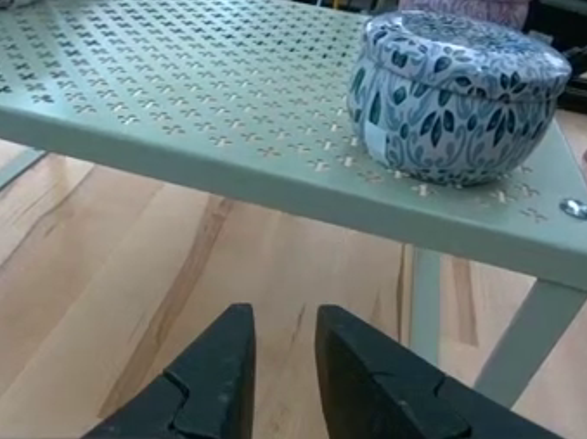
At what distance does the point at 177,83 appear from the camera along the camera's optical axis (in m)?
0.193

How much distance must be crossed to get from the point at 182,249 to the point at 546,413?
0.642 ft

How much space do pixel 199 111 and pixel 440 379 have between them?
0.125m

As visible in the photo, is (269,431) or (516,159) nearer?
(516,159)

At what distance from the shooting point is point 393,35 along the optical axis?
0.503 feet

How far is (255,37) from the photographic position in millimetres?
251

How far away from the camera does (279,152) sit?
16.1cm

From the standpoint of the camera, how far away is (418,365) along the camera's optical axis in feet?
0.261

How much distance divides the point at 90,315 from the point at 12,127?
0.401ft

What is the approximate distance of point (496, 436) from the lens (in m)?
0.061

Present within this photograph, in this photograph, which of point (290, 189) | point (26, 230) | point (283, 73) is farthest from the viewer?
point (26, 230)

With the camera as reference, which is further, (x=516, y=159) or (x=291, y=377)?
(x=291, y=377)

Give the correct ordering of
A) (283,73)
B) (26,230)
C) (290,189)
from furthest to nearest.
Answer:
(26,230) → (283,73) → (290,189)

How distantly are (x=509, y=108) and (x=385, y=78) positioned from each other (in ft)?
0.104

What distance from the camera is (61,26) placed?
23.2 cm

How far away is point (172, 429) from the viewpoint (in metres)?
0.059

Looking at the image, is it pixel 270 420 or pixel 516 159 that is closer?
pixel 516 159

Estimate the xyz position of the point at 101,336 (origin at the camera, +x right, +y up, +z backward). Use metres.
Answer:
(-0.090, -0.054, -0.253)

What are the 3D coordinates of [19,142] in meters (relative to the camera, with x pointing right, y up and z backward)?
(-0.085, 0.024, -0.166)

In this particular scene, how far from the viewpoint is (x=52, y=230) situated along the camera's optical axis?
307 millimetres

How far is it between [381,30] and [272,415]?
0.158 m

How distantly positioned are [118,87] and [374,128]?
87 mm

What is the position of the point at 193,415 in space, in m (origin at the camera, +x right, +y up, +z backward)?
(-0.011, -0.022, -0.062)
